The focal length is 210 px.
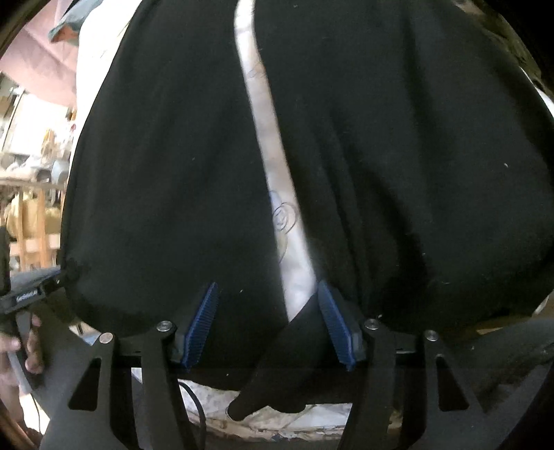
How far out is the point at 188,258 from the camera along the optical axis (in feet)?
0.471

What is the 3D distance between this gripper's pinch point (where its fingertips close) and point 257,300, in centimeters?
1.2

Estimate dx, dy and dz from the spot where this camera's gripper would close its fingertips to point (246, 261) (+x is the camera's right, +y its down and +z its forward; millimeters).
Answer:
(-15, -17, 4)

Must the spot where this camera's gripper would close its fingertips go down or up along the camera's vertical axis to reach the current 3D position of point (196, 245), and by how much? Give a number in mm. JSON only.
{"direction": "up", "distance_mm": 26}

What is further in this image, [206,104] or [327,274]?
[206,104]

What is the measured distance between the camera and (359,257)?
0.116 m

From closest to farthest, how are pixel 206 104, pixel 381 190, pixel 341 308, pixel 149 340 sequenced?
pixel 149 340 < pixel 341 308 < pixel 381 190 < pixel 206 104

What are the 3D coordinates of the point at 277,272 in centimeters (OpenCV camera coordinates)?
(0.5, 2.5, 12.7)

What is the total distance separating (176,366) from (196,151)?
5.29 inches

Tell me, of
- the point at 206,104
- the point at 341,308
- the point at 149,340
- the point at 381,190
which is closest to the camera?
the point at 149,340

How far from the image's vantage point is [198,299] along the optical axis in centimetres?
9.8

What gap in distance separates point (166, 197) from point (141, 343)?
0.111m

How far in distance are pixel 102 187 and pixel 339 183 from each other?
0.223 meters

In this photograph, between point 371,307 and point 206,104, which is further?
point 206,104

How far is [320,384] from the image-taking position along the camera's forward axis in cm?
10.8

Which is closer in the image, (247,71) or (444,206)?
(444,206)

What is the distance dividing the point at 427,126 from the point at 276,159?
108mm

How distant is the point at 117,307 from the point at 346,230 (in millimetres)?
208

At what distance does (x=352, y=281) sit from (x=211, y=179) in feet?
0.366

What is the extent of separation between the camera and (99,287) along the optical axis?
16.5 cm

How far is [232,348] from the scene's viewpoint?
0.130 metres

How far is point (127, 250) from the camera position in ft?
0.524

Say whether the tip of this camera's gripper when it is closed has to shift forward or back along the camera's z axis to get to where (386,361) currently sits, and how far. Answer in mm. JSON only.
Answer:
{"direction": "back", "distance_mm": 75}

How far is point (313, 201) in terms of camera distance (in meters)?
0.121

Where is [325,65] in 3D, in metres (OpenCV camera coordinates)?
(0.041, -0.119, 0.117)

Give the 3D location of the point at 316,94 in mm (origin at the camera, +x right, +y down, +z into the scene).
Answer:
(31, -91, 119)

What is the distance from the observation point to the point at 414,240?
0.350ft
